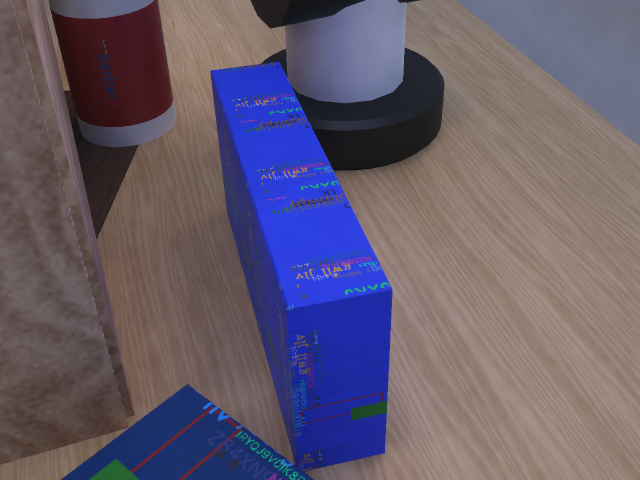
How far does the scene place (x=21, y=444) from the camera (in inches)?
12.09

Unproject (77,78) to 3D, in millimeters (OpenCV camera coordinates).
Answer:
(-154, -103, 484)

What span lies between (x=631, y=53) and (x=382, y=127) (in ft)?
0.825

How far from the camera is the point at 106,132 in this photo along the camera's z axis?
50.1cm

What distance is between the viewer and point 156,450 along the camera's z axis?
0.908 feet

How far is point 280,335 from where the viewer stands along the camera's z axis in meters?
0.279

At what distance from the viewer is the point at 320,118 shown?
461 mm

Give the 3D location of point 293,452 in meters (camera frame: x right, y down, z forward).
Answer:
(-0.011, 0.085, 0.304)

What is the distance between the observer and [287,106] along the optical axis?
14.08 inches

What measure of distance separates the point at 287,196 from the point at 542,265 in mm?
169

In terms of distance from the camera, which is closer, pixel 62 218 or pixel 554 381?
pixel 62 218

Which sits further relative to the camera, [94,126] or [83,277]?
[94,126]

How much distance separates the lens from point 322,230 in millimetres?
280

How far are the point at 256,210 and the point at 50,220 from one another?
7.6cm

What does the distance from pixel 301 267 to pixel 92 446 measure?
12.7 cm

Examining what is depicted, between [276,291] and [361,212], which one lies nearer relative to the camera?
[276,291]

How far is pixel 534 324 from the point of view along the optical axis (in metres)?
0.367
